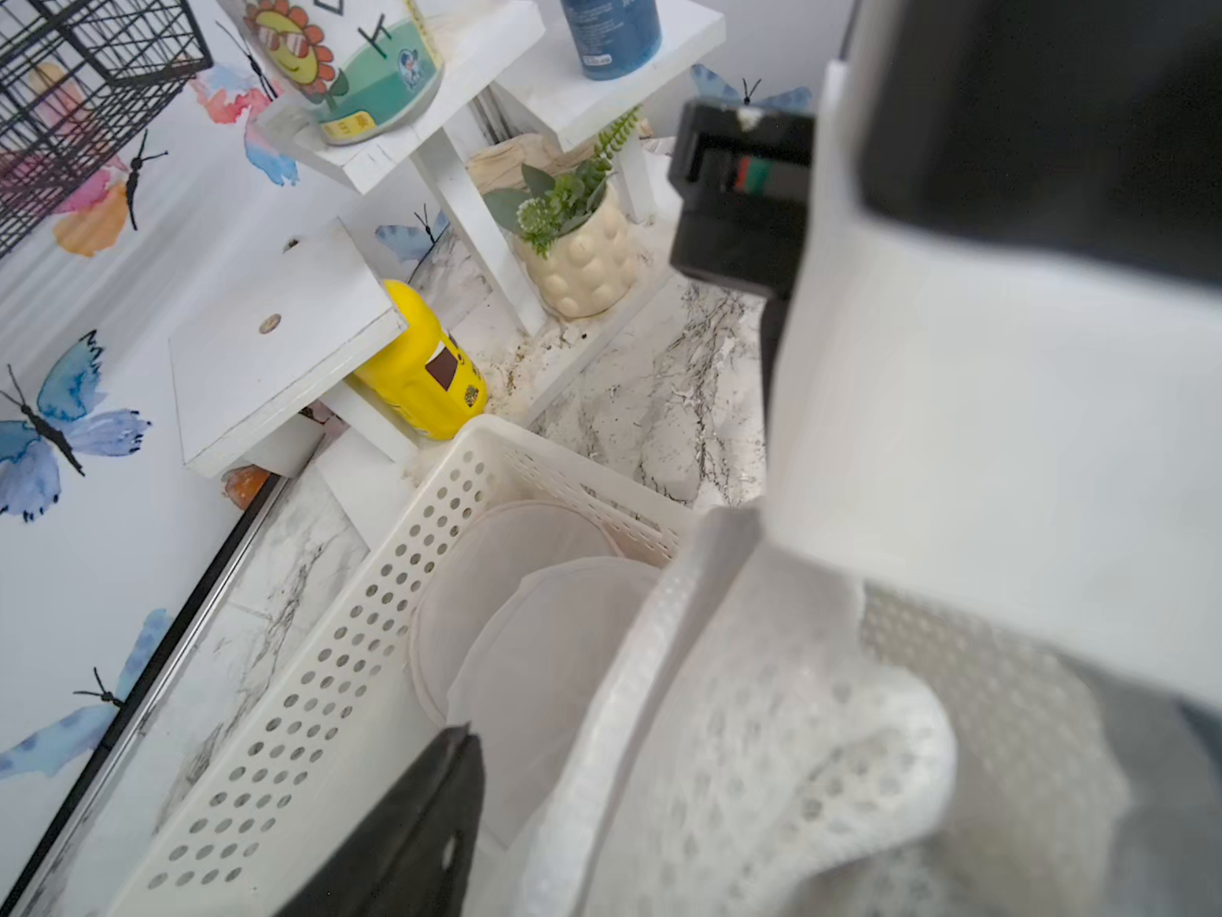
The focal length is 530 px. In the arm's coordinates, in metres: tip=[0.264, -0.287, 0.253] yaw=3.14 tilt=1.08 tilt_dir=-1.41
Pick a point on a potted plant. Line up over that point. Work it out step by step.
Potted plant: at (573, 243)
Where the gripper would land: (761, 803)
Error right in the picture ≈ -0.093 m
Error up in the picture ≈ 0.359 m
Picture right, in the arm's axes = (cos(yaw), sin(yaw)) = (cos(3.14), sin(3.14)) = (-1.000, 0.002)
Picture up, in the arm's axes = (-sin(yaw), cos(yaw)) = (-0.002, -1.000)
Move = error right × picture right + error up × picture up = -0.093 × (-1.000, 0.002) + 0.359 × (-0.002, -1.000) = (0.092, -0.359) m
New position = tip + move = (0.264, -0.287) + (0.092, -0.359) = (0.356, -0.646) m
Length of the move = √(0.092² + (-0.359)²) = 0.371 m
Lined up before moving (within 0.02 m)? 0.371 ≥ 0.02, so no
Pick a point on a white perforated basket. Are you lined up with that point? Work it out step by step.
White perforated basket: at (337, 728)
Where the gripper would land: (761, 803)
Error right in the picture ≈ -0.274 m
Error up in the picture ≈ 0.044 m
Picture right, in the arm's axes = (cos(yaw), sin(yaw)) = (cos(3.14), sin(3.14)) = (-1.000, 0.002)
Picture up, in the arm's axes = (-sin(yaw), cos(yaw)) = (-0.002, -1.000)
Move = error right × picture right + error up × picture up = -0.274 × (-1.000, 0.002) + 0.044 × (-0.002, -1.000) = (0.274, -0.045) m
New position = tip + move = (0.264, -0.287) + (0.274, -0.045) = (0.538, -0.332) m
Length of the move = √(0.274² + (-0.045)²) = 0.278 m
Lined up (within 0.02 m)? 0.278 ≥ 0.02, so no
